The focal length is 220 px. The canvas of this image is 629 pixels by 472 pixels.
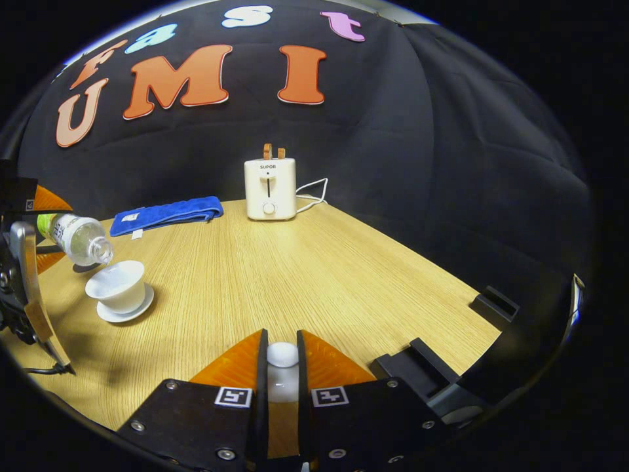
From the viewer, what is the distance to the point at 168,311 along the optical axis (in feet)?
0.61

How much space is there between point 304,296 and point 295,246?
0.508 feet

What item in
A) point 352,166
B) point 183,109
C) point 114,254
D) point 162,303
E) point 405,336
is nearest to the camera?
point 405,336

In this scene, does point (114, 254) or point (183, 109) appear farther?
point (183, 109)

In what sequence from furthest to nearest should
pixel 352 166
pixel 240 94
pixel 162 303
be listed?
pixel 352 166
pixel 240 94
pixel 162 303

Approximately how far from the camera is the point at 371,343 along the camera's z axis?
6.73 inches

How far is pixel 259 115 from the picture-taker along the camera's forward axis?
573 millimetres

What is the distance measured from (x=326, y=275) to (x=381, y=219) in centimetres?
57.8

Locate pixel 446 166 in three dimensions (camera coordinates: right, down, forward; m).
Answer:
(0.456, -0.259, 0.568)

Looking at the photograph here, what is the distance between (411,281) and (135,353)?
0.35 meters

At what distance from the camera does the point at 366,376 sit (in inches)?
3.21

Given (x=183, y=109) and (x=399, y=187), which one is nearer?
(x=183, y=109)

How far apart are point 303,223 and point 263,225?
0.10m

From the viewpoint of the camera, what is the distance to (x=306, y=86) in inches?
22.13

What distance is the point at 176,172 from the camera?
1.815 ft

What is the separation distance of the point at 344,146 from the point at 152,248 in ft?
2.41

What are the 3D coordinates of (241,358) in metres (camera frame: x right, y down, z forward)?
(-0.038, 0.079, 0.094)

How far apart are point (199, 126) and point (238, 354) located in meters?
0.71

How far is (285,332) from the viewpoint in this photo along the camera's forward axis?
7.17 inches

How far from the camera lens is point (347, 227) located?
19.41 inches

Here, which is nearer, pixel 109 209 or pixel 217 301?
pixel 217 301

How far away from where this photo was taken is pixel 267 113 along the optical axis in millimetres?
579

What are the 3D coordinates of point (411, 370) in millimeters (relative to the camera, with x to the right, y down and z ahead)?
(83, 114, 118)
